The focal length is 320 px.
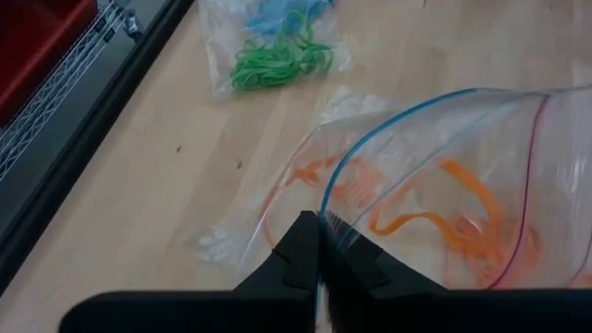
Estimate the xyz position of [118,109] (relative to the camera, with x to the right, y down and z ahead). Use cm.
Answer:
(-20.4, -6.5, 35.8)

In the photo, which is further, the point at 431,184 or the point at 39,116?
the point at 39,116

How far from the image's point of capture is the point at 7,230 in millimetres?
289

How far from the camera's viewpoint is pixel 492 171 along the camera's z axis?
1.011ft

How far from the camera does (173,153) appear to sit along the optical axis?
1.102 feet

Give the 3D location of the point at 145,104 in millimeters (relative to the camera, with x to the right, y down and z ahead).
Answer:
(-176, -72, 365)

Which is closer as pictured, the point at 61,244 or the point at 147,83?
the point at 61,244

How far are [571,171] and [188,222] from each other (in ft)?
1.223

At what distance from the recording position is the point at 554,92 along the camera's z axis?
0.342 m

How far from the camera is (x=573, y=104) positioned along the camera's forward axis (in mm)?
334

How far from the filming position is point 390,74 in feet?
1.194

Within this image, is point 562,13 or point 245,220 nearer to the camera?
point 245,220

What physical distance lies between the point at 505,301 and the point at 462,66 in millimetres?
390

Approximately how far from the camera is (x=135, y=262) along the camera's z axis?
0.290 meters

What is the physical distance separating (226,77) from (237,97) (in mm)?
28

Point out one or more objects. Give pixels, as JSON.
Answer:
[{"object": "clear bag", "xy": [446, 187]}]

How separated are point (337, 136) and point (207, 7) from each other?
24.6cm

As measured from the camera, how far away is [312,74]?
1.212ft
